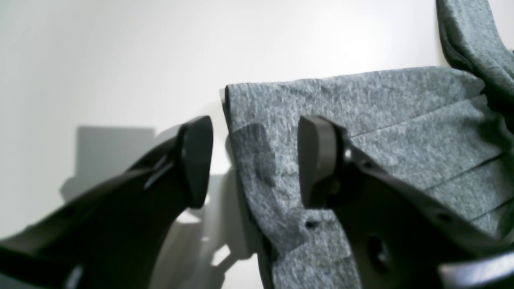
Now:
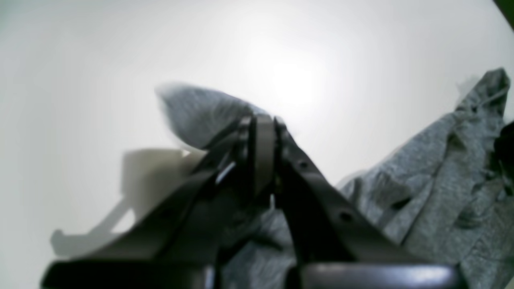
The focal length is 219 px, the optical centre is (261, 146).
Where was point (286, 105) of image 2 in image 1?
out of view
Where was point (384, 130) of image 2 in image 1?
out of view
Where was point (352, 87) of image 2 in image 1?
out of view
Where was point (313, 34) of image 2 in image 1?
out of view
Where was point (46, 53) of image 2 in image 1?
out of view
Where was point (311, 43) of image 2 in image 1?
out of view
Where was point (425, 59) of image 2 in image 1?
out of view
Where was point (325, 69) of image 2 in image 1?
out of view
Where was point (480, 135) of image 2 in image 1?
out of view
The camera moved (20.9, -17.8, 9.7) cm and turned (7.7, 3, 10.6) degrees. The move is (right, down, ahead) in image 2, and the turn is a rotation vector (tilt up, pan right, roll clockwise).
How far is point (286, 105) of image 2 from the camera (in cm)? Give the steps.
Same point in image 1: out of view, so can't triangulate
Depth ≈ 21.3 cm
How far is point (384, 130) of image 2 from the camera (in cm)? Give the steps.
Same point in image 1: out of view, so can't triangulate
Depth ≈ 23.2 cm
